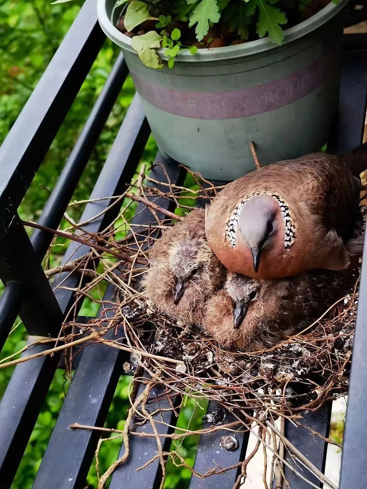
In this image, the depth of the spot at [137, 332] is roughly 791 mm.
The z-distance from the camera to the metal bar @ [104, 188] is 894 mm.
The metal slat @ [79, 157] lies at roughly 833 mm from the camera.
